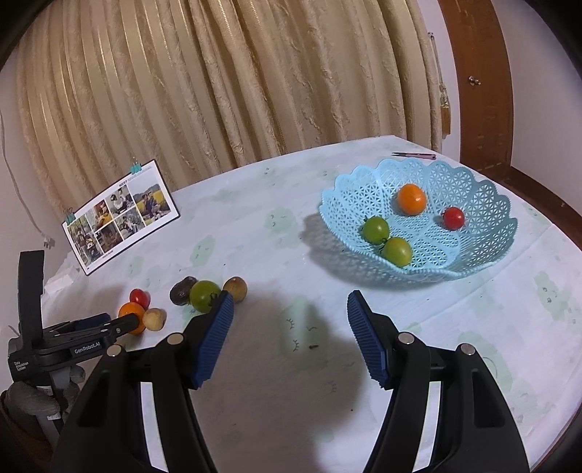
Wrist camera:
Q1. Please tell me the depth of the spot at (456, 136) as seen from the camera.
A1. The estimated depth of the spot at (456, 136) from the camera is 1052 mm.

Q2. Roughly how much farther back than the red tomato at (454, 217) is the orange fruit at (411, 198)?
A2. From the camera, the orange fruit at (411, 198) is more distant than the red tomato at (454, 217) by 38 mm.

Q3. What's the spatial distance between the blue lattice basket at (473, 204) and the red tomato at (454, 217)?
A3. The segment joining the blue lattice basket at (473, 204) and the red tomato at (454, 217) has a length of 40 mm.

